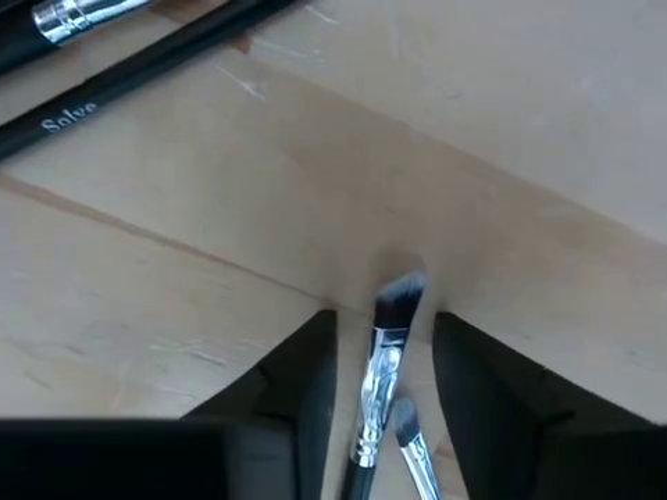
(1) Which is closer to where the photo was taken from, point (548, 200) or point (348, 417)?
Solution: point (548, 200)
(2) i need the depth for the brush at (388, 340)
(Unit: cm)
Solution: 10.9 centimeters
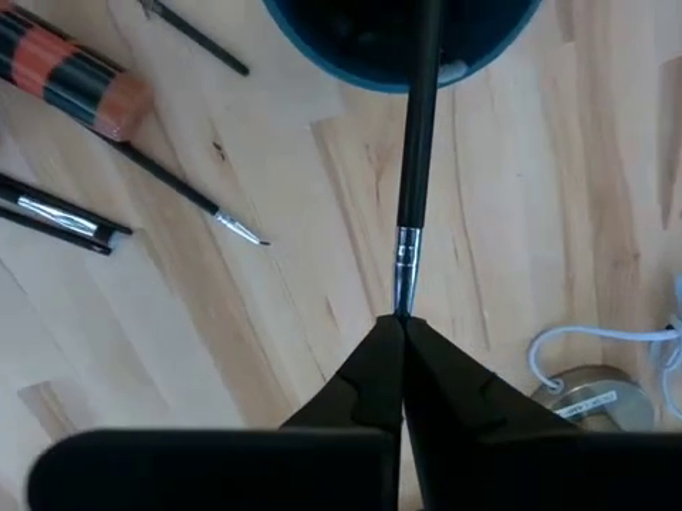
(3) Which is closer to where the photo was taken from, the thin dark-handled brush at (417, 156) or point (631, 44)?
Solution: the thin dark-handled brush at (417, 156)
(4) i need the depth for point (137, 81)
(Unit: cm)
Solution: 22.7 centimeters
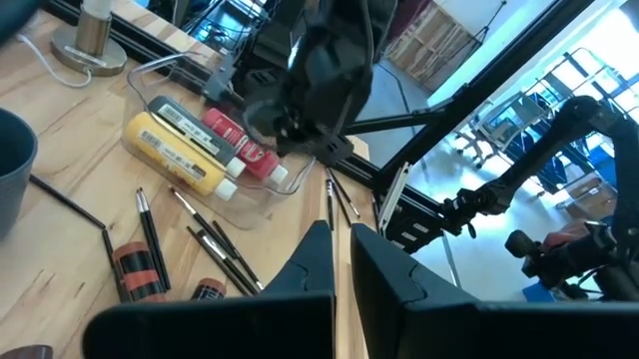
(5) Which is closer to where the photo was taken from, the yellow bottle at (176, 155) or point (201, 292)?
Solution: point (201, 292)
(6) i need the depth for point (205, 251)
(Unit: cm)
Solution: 42.0 centimeters
